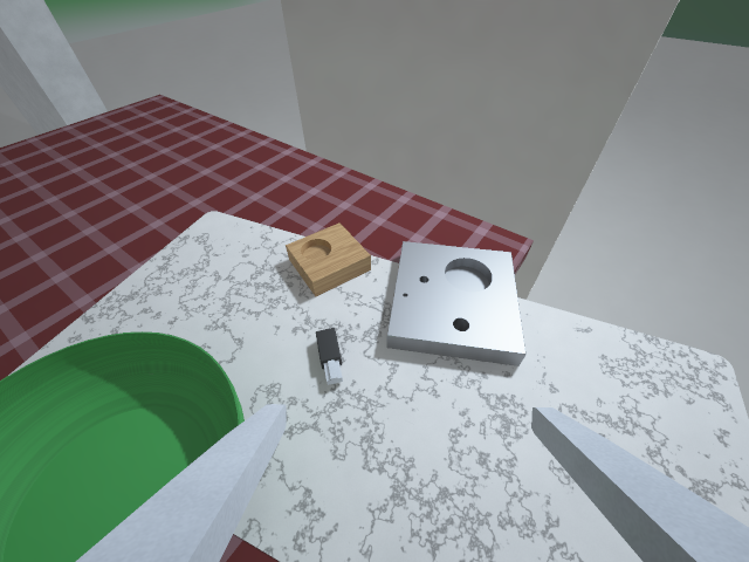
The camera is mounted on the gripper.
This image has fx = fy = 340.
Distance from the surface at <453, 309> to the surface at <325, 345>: 11 centimeters
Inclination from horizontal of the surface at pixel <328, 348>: 0 degrees
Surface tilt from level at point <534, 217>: 90 degrees
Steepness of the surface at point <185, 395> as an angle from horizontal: 33 degrees
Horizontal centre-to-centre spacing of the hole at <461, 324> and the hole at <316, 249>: 15 centimeters
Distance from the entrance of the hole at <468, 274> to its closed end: 1 centimeter
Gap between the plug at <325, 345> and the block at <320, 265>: 5 centimeters
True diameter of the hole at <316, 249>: 3 centimeters
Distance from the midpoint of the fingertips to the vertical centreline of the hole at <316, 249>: 22 centimeters
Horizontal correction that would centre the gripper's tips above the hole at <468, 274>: 19 centimeters
